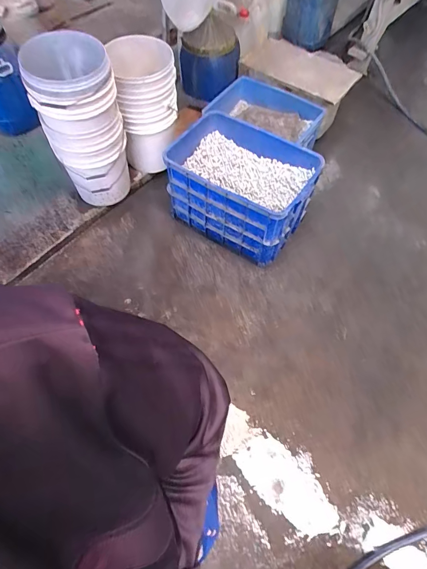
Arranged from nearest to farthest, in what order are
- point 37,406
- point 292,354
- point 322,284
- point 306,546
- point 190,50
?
point 37,406 < point 306,546 < point 292,354 < point 322,284 < point 190,50

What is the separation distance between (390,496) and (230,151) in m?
1.60

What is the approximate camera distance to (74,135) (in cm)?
129.1

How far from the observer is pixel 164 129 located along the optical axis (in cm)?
167.6

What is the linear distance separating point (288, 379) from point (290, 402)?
0.08 metres

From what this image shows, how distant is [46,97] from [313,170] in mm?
1093

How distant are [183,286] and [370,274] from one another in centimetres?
87.4

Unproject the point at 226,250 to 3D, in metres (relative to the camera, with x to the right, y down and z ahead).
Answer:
(0.063, -0.171, 1.722)

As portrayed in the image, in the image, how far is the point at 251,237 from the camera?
1547 millimetres

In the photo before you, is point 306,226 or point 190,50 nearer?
point 306,226

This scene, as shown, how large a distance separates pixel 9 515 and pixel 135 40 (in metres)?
1.69

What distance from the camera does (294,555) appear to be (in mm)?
1125

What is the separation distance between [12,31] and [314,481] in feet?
8.92

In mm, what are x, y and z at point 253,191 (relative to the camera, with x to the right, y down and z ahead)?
(195, -456, 1696)

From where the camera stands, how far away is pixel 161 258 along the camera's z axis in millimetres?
1676

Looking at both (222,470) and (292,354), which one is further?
(292,354)

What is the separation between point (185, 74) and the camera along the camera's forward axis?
7.241 ft

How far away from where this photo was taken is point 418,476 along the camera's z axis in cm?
121.3

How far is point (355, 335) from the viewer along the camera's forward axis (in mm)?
1475

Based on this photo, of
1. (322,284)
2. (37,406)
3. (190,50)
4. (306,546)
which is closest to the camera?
(37,406)

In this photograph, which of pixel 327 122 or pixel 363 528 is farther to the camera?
pixel 327 122

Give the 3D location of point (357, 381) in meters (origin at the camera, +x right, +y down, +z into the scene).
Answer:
(0.558, 0.375, 1.344)

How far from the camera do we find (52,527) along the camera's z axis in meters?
0.15
